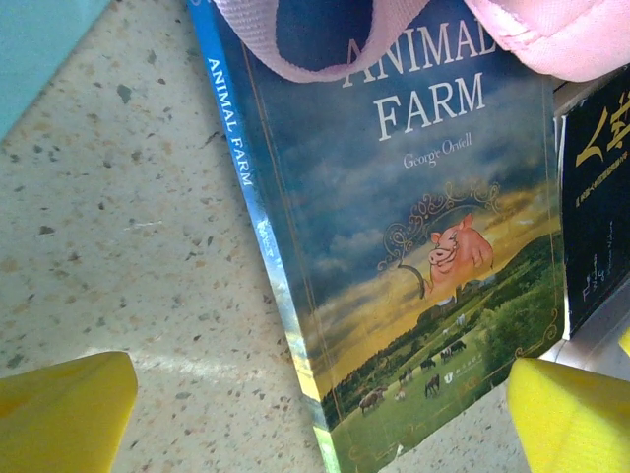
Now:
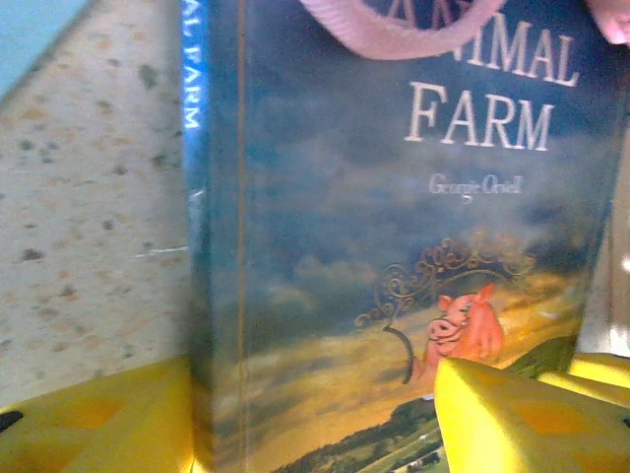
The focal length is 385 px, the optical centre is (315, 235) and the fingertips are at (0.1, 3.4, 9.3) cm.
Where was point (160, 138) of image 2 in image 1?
[137, 138]
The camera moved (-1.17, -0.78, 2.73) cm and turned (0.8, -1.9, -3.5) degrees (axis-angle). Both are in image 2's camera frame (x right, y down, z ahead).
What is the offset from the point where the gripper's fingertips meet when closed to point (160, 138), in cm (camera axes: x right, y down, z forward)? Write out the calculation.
Same point in image 1: (137, 138)
Lens distortion: small
Corrected for the turn = (137, 138) rotated by (-0.8, 1.9, 3.5) degrees = (159, 135)
Shift in y = 135 - 138 = -3 px, too small to triangulate
Estimated depth ≈ 7.6 cm
Right of the camera = (x - centre x) × depth / focal length = (160 - 315) × 7.6 / 385 = -3.1 cm
Down from the camera = (y - centre y) × depth / focal length = (138 - 235) × 7.6 / 385 = -1.9 cm
Offset = (right, down, depth) - fingertips = (-3.1, -1.9, 7.6) - (0.1, 3.4, 9.3) = (-3.2, -5.3, -1.7) cm
Between the fingers? no
